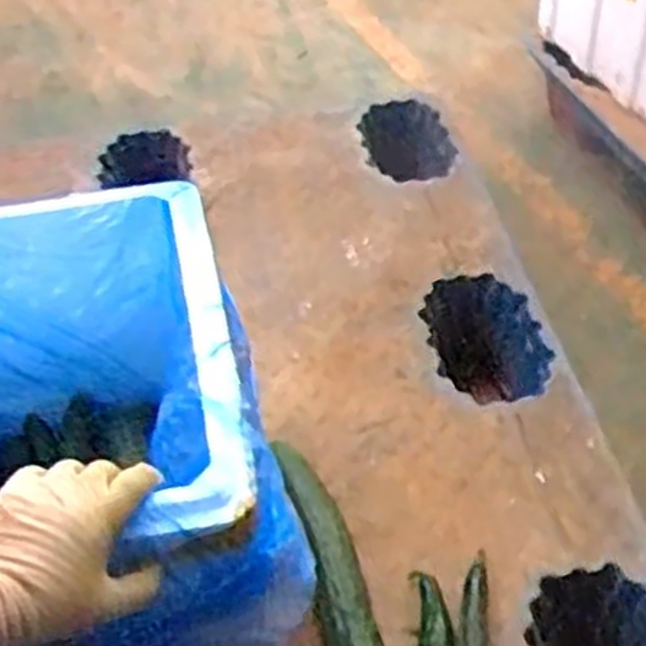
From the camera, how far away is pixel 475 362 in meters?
1.139

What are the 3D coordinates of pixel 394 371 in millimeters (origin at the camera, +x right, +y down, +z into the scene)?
(81, 55, 1075)

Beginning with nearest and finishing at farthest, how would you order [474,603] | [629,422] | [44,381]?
[474,603], [44,381], [629,422]

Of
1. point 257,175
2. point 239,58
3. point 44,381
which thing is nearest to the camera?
point 44,381

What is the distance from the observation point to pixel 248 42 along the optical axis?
1869 millimetres

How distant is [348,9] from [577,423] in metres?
1.242

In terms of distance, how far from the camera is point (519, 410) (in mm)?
1077

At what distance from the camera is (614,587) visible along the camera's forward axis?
0.895 metres

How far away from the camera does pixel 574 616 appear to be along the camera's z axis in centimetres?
90.9

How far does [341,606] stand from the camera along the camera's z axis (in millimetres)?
853

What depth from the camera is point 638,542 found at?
89.5 cm

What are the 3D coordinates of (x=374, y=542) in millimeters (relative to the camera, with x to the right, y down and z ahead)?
(49, 210, 915)

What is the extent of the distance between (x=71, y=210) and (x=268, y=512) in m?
0.372

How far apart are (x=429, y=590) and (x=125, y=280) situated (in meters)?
0.404

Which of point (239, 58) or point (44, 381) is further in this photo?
point (239, 58)

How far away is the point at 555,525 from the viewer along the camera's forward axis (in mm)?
879

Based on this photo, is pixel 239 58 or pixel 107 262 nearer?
pixel 107 262

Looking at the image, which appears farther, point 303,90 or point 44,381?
point 303,90

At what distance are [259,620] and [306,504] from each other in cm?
23.8

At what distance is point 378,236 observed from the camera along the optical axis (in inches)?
50.87

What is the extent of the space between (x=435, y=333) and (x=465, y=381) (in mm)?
84

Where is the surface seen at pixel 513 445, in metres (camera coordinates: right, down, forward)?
(0.205, 0.132, 1.020)

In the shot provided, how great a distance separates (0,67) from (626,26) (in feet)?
3.550
